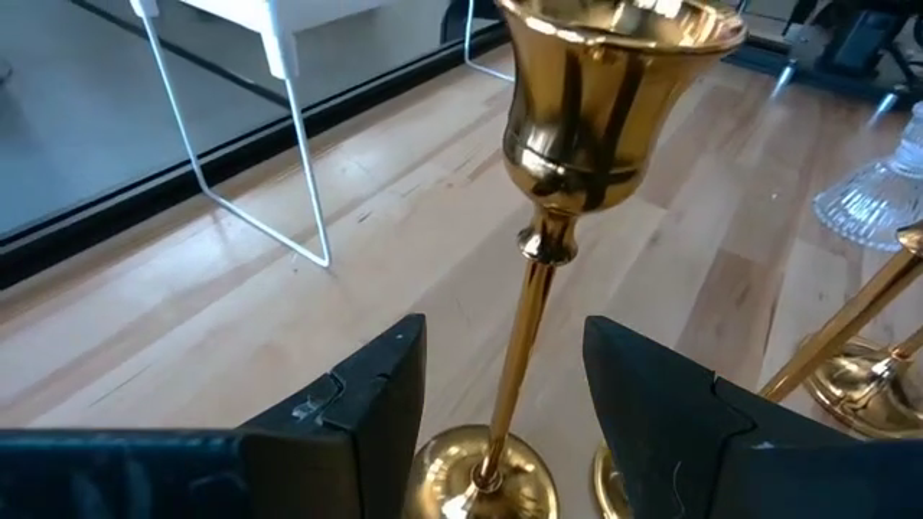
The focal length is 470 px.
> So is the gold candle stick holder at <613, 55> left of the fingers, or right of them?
right
